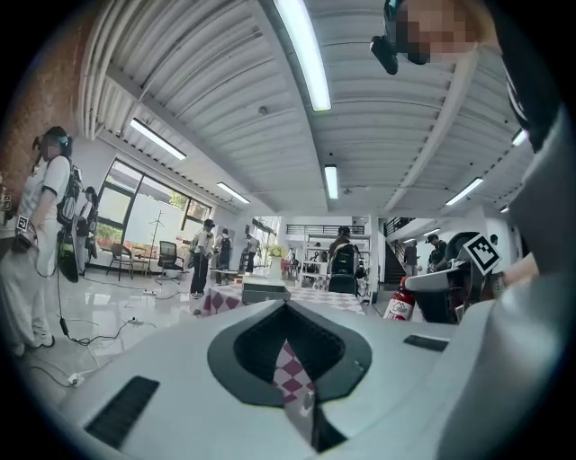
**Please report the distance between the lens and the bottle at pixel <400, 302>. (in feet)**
0.6 ft

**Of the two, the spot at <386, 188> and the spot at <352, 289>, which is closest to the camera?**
the spot at <352, 289>

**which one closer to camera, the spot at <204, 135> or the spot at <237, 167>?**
the spot at <204, 135>

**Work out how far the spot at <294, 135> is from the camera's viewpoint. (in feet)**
6.5 ft

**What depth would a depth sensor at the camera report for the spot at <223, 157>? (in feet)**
8.6 ft

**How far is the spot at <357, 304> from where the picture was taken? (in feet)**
2.3 ft

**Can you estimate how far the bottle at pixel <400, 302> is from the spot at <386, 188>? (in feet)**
12.6 ft

